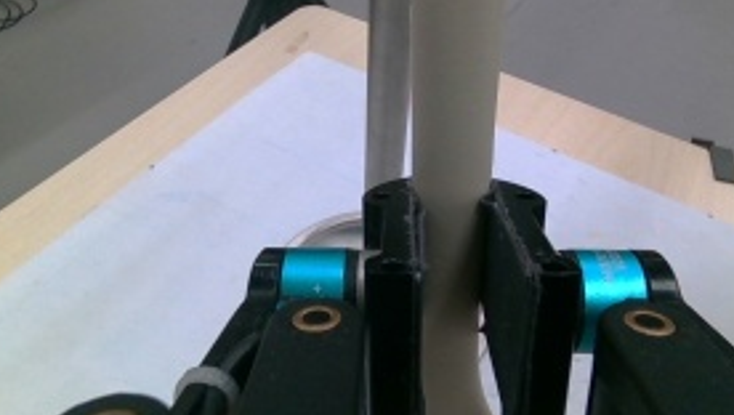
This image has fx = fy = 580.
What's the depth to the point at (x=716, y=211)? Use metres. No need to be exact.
0.45 m
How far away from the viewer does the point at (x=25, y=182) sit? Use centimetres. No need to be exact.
131 cm
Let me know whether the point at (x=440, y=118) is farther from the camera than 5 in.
No
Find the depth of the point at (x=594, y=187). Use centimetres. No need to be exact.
45 cm
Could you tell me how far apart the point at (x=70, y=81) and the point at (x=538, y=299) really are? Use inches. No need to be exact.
68 in
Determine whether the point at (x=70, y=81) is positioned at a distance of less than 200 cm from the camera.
Yes
